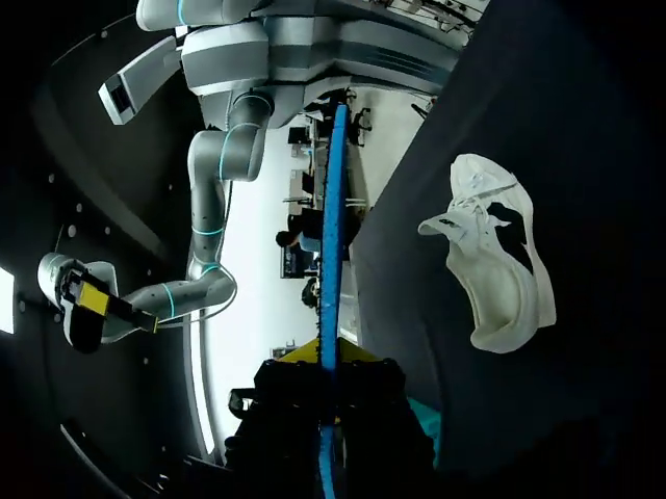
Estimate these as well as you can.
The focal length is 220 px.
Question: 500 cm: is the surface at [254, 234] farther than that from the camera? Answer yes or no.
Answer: No

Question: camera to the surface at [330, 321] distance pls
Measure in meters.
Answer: Approx. 0.071 m

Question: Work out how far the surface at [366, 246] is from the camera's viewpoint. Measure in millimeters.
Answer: Approx. 891 mm

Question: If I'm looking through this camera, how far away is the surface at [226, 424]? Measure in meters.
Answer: Approx. 2.361 m

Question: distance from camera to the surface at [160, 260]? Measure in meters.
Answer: Approx. 2.447 m

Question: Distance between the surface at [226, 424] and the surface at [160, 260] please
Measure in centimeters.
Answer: Approx. 269.2 cm

